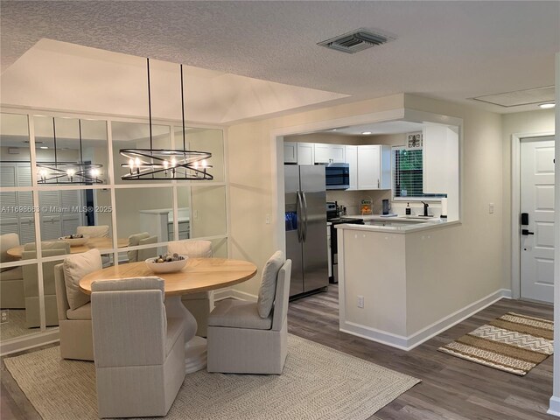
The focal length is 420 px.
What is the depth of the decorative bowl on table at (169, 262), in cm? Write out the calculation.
Edge pixels: (147, 266), (188, 258)
Physical size ≈ 36.6 cm
Size in pixels = sqrt((188 - 147)^2 + (266 - 258)^2) = 42 px
Depth = focal length * physical size / size in pixels = 420 * 36.6 / 42 = 366.0 cm
